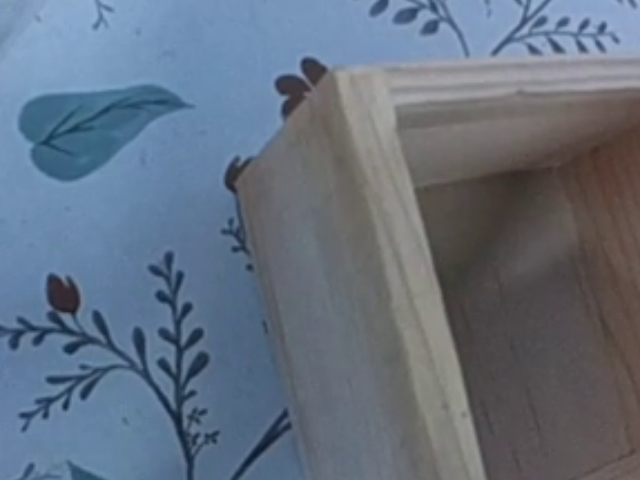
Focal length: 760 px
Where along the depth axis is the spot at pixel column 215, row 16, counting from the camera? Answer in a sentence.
The depth of the spot at pixel column 215, row 16 is 15 cm.
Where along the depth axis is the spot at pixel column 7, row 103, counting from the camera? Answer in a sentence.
The depth of the spot at pixel column 7, row 103 is 14 cm.
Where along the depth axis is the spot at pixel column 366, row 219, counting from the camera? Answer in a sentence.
The depth of the spot at pixel column 366, row 219 is 10 cm.
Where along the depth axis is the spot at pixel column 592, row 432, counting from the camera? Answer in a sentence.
The depth of the spot at pixel column 592, row 432 is 16 cm.
